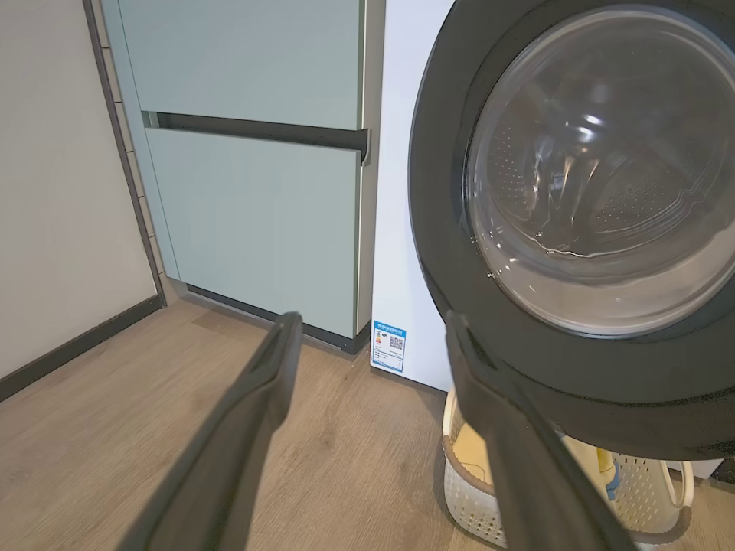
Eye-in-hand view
Quick check: how far is the point at (x=125, y=468) from the point at (x=166, y=269) in inches? Number only. 20.8
Tell me how far into the scene the point at (x=648, y=449) sits, measured from the camera. Measure in inches. Number only. 11.3
Say which is more distant from the camera: the point at (x=328, y=48) or the point at (x=108, y=183). point at (x=108, y=183)
